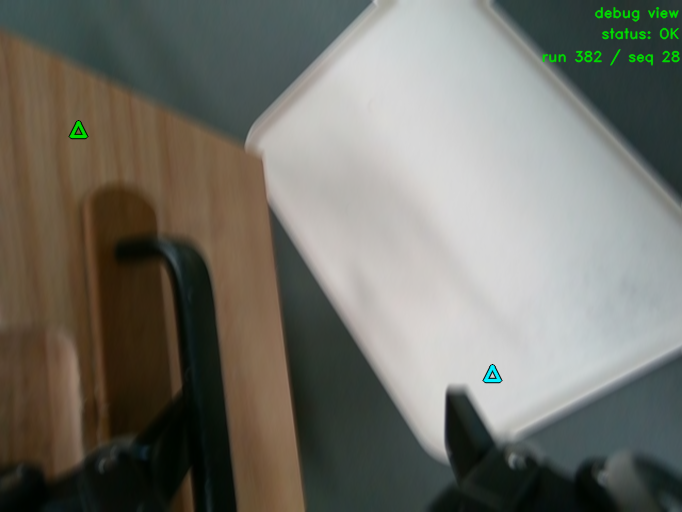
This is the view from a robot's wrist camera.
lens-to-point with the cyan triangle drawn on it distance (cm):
34.8
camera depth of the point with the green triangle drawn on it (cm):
14.6
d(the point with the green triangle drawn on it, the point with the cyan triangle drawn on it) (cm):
33.3
